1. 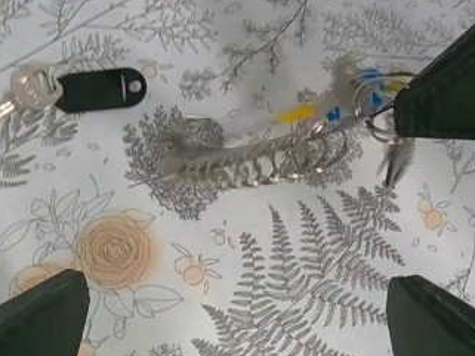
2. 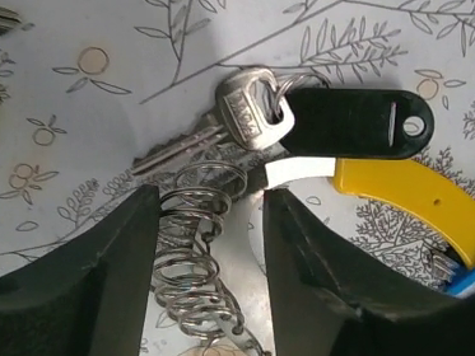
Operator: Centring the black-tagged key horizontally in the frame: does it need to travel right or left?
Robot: left
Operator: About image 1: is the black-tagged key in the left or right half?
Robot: left
